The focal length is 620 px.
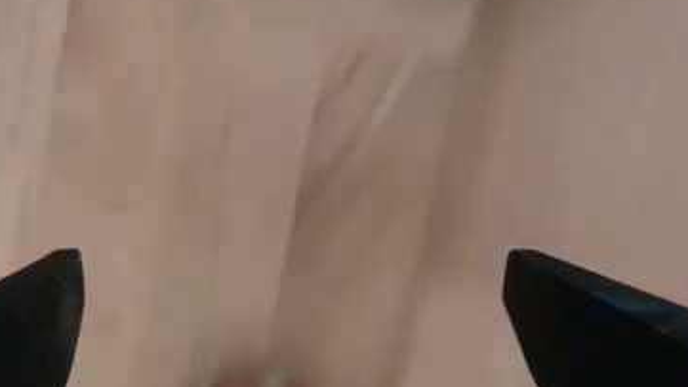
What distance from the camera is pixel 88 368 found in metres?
0.217

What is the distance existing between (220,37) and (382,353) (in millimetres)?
126

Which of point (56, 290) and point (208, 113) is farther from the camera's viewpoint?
point (208, 113)

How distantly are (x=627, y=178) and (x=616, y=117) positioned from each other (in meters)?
0.022

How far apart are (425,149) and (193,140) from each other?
0.081m

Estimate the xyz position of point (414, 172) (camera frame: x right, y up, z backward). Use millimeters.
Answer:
(23, 8, -223)

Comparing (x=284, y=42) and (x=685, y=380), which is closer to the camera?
(x=685, y=380)

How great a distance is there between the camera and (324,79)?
215 millimetres

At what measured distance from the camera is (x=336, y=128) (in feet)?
0.714

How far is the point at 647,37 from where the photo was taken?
0.227 meters

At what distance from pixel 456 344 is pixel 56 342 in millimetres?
168

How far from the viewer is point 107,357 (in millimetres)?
217

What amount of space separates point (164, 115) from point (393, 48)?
83 millimetres

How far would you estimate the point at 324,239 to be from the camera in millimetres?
222

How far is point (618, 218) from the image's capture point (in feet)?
0.765

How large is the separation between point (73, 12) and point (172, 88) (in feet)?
0.144

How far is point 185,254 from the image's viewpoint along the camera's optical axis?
0.216 m

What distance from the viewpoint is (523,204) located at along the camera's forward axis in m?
0.229

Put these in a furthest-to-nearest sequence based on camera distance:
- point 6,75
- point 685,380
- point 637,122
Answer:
point 637,122, point 6,75, point 685,380

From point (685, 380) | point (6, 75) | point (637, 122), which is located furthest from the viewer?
point (637, 122)

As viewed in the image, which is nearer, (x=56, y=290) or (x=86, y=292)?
(x=56, y=290)

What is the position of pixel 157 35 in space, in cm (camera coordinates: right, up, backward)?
(-6.5, 5.5, -20.6)

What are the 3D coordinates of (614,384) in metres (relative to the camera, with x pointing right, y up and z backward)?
(0.035, -0.025, -0.089)
